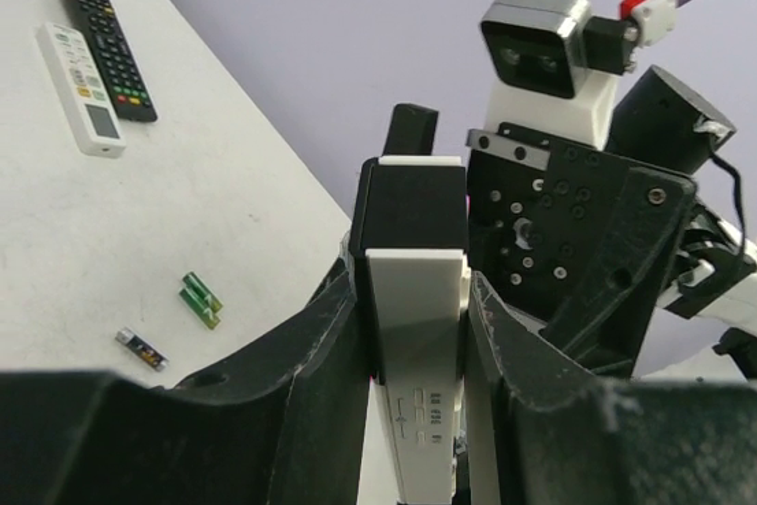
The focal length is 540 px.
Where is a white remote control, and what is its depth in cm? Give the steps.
Pixel: (80, 88)
Edges: (61, 98), (102, 82)
Size in the image = sqrt((102 - 61)^2 + (98 - 82)^2) = 44 px
Real size: about 4.0 cm
Depth = focal length * real size / size in the image = 540 * 4.0 / 44 = 49.1 cm
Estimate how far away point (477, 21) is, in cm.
70.9
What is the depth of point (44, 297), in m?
0.376
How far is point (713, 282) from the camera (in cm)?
32.3
